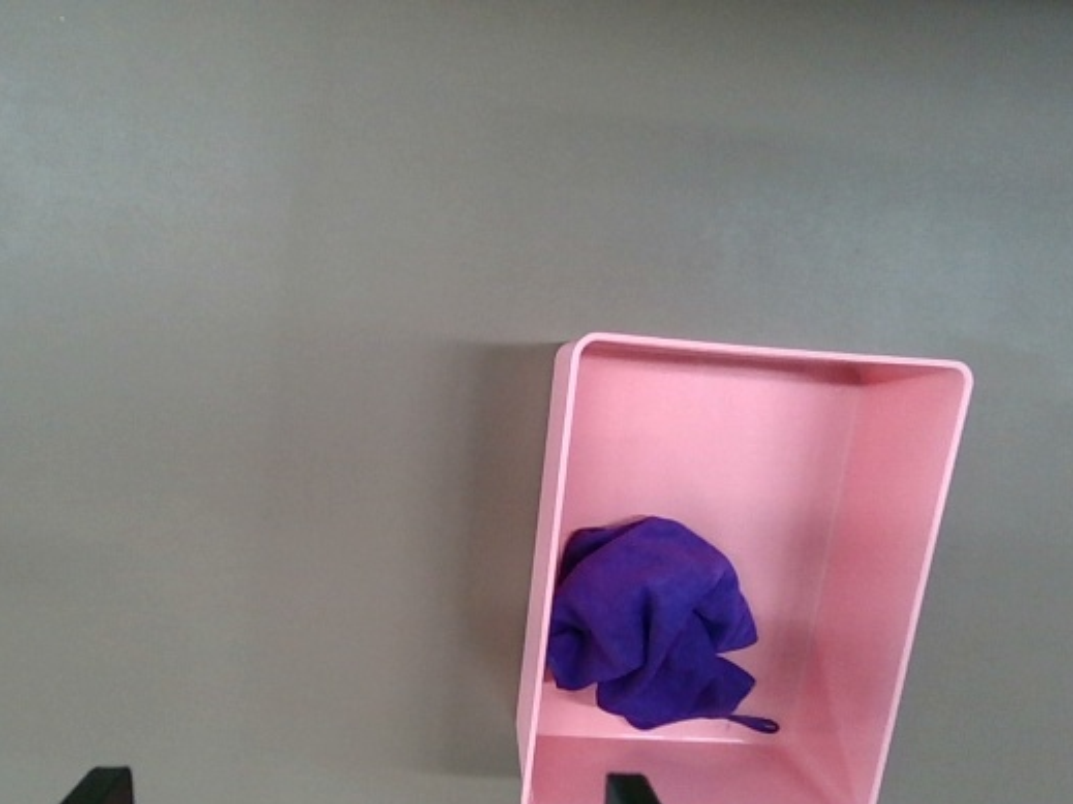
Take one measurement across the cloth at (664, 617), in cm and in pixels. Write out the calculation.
Physical size ≈ 15.3 cm
Edges: (661, 725), (668, 520)
Size in the image = √((668 − 661)² + (725 − 520)²) = 205 px
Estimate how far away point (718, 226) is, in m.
0.54
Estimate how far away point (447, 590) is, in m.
0.59
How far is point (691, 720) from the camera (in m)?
0.62
